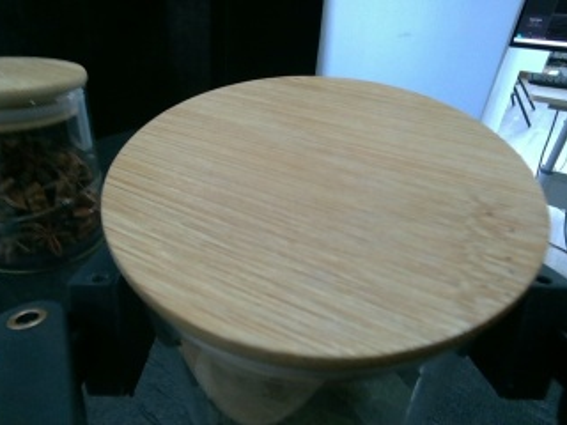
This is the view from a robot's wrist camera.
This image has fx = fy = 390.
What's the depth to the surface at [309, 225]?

6.5 cm.

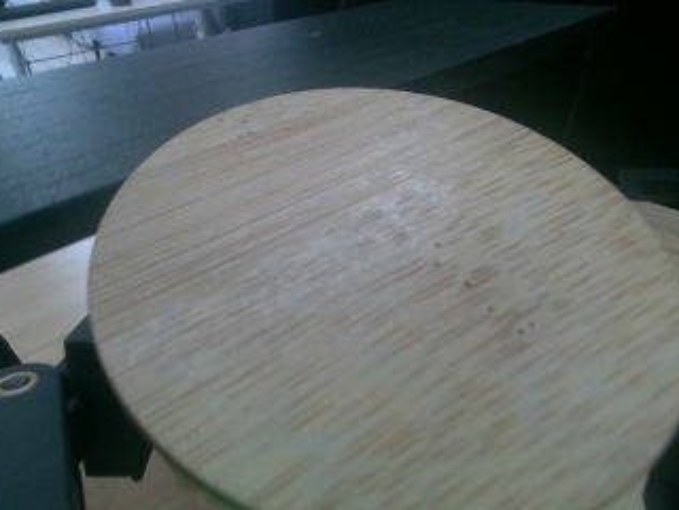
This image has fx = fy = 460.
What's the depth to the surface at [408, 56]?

27.3 cm.

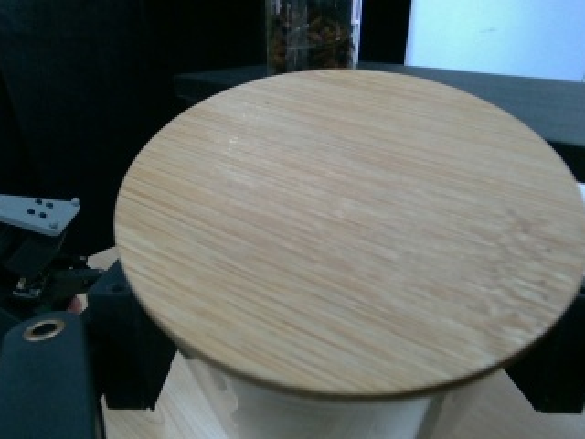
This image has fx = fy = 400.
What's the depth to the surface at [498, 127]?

9.2 cm.

